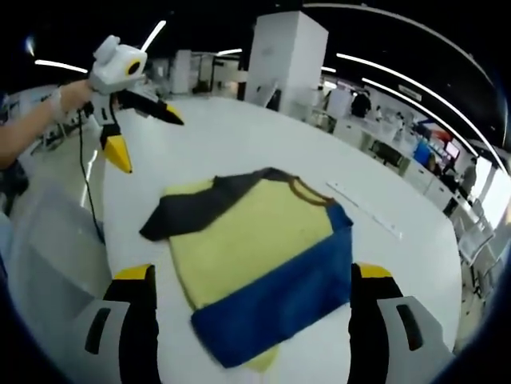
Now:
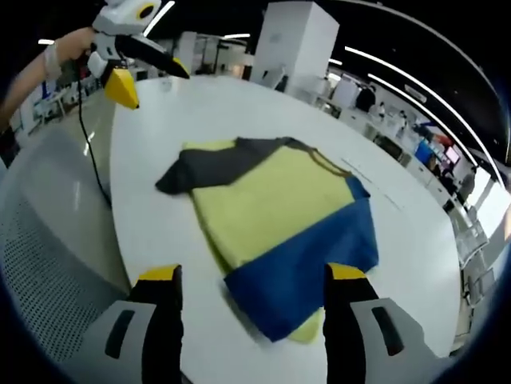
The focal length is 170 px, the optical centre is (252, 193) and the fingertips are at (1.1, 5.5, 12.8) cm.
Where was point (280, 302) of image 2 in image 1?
[240, 337]
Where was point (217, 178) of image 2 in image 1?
[191, 225]
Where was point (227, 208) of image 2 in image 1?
[200, 253]
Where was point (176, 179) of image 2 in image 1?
[156, 227]
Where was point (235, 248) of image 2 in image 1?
[201, 292]
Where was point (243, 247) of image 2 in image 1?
[209, 290]
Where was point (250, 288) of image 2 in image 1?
[209, 326]
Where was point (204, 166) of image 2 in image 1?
[181, 212]
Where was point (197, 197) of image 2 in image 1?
[173, 244]
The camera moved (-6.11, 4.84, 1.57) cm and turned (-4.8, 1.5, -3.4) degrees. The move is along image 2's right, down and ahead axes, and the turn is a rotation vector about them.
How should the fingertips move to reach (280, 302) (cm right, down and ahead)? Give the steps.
Match in image 1: (240, 337)
Lens distortion: too large to triangulate
Estimated depth: about 14.1 cm
Right of the camera: about 2.8 cm
Down from the camera: about 10.7 cm
From the fingertips = (right, down, depth) - fingertips = (2.8, 10.7, 14.1) - (1.1, 5.5, 12.8) = (1.7, 5.2, 1.3) cm
Between the fingers? no
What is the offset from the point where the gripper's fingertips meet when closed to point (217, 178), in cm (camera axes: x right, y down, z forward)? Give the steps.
Match in image 1: (191, 225)
Lens distortion: too large to triangulate
Estimated depth: about 26.8 cm
Right of the camera = (x - centre x) * depth / focal length = (217 - 252) * 26.8 / 170 = -5.5 cm
Down from the camera = (y - centre y) * depth / focal length = (178 - 193) * 26.8 / 170 = -2.4 cm
From the fingertips = (right, down, depth) - fingertips = (-5.5, -2.4, 26.8) - (1.1, 5.5, 12.8) = (-6.6, -7.9, 14.0) cm
Between the fingers? no
